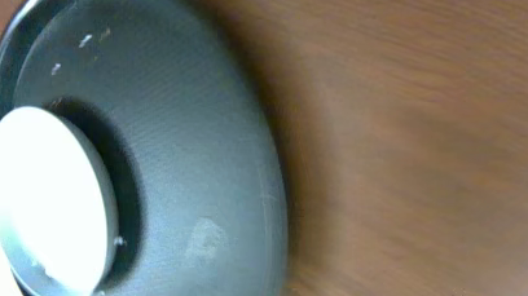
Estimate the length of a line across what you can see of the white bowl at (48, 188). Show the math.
True size ≈ 18.9 cm
Edge pixels: (10, 113), (92, 293)
Size in pixels = √((92 − 10)² + (293 − 113)²) = 198 px
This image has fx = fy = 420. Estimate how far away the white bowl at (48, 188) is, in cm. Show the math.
Depth = focal length × true size ÷ size in pixels = 420 × 18.9 ÷ 198 = 40.1 cm
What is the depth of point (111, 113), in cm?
35.3
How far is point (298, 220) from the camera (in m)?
0.281
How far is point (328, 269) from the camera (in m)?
0.276
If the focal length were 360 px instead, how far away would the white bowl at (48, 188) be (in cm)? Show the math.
Depth = focal length × true size ÷ size in pixels = 360 × 18.9 ÷ 198 = 34.4 cm
